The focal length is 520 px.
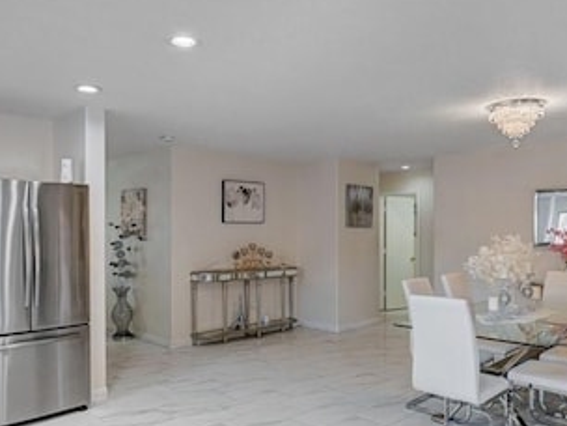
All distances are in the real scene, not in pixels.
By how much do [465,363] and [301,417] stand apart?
138cm

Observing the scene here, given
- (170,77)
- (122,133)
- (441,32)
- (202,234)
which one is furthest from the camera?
(202,234)

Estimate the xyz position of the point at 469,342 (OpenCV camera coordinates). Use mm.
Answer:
(1116, 790, 3142)

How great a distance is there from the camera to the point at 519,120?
407 centimetres

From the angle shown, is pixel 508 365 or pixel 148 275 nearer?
pixel 508 365

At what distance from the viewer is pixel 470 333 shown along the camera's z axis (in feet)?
10.3

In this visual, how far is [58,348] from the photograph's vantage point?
3.93m

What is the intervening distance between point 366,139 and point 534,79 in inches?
95.9

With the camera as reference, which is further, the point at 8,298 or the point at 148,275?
the point at 148,275

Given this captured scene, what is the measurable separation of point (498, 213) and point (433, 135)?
1642mm

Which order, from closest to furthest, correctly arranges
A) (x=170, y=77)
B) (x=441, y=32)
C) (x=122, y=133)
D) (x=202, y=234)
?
1. (x=441, y=32)
2. (x=170, y=77)
3. (x=122, y=133)
4. (x=202, y=234)

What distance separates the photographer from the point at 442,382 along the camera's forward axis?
327cm

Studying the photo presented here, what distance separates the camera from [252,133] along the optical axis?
5.51 metres

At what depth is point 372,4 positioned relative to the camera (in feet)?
7.94

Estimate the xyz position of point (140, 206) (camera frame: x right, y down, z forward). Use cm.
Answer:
(-189, -7, 676)

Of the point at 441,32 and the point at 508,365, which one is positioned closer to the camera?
the point at 441,32

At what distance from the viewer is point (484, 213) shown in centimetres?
674

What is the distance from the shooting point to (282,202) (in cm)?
779

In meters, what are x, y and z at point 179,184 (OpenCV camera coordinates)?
(-1.29, -0.35, 6.38)

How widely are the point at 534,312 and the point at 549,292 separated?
1085mm

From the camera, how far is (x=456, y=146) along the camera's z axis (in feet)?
21.2

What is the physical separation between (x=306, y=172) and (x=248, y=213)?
121 centimetres

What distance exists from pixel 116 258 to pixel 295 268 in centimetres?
258
